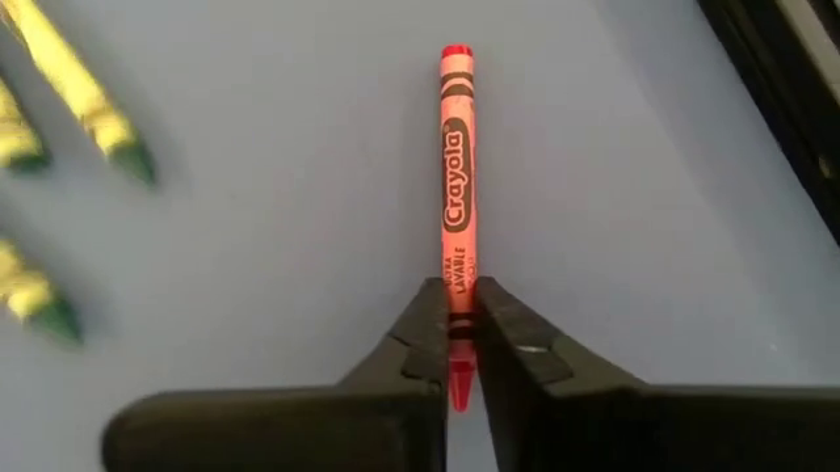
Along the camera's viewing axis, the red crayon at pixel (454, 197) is 10.6 cm out.
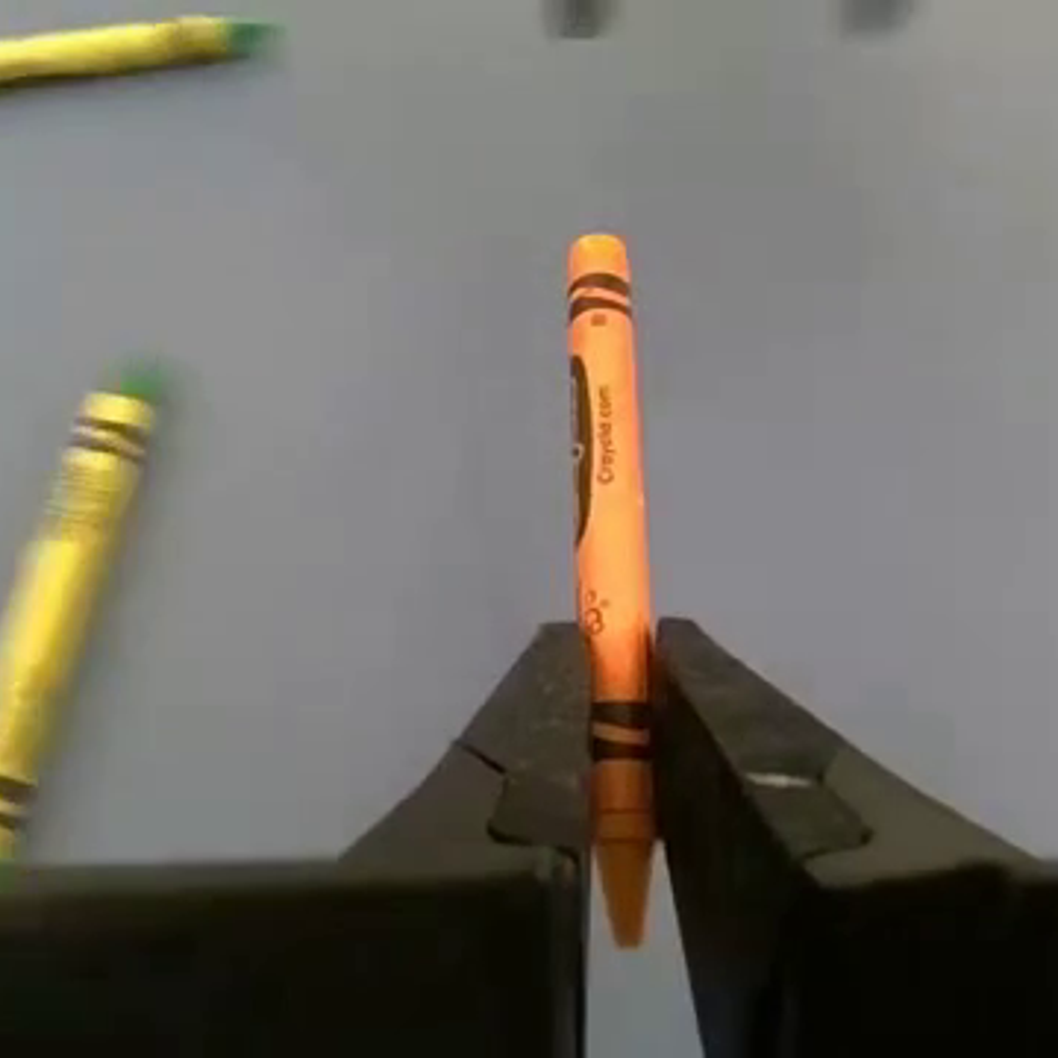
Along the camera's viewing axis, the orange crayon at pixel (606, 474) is 11.4 cm out.
